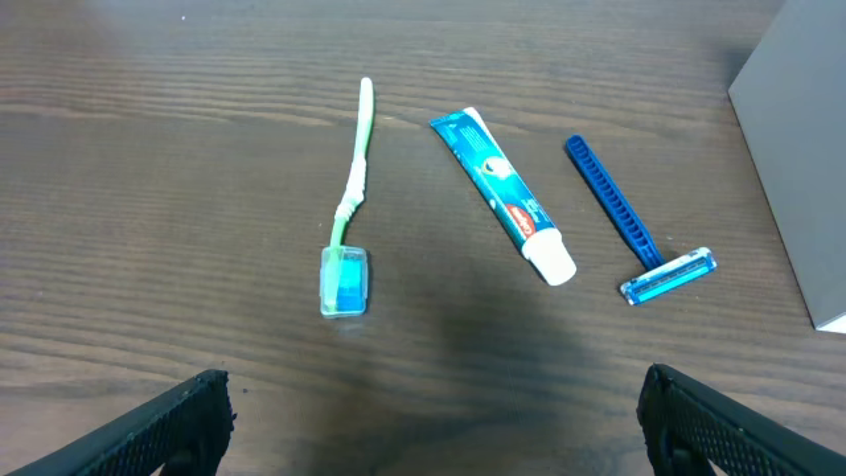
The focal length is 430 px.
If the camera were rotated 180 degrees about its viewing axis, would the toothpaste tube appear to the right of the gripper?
No.
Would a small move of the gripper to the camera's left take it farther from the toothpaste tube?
Yes.
